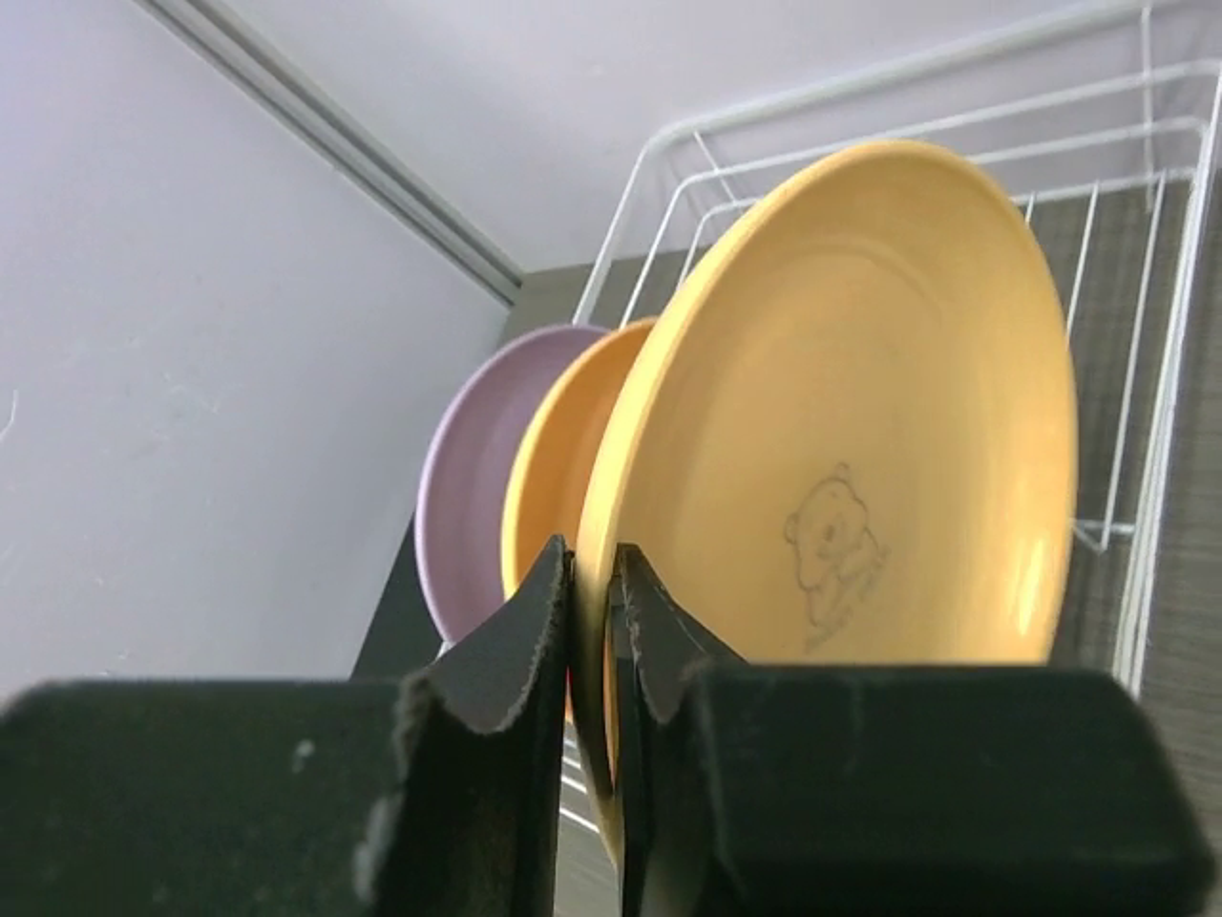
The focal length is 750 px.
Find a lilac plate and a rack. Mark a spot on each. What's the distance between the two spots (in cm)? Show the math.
Lilac plate: at (472, 449), depth ≈ 34.6 cm
Rack: at (1131, 128), depth ≈ 37.2 cm
Difference in the image plane ≈ 36.3 cm
Depth difference = 37.2 − 34.6 = 2.6 cm
Distance = √(difference in the image plane² + depth difference²) = √(36.3² + 2.6²) = 36.4 cm
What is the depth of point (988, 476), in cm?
23.0
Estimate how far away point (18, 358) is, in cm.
47.0
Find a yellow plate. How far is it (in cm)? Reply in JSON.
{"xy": [837, 463], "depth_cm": 19.1}
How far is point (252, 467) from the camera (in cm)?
58.0
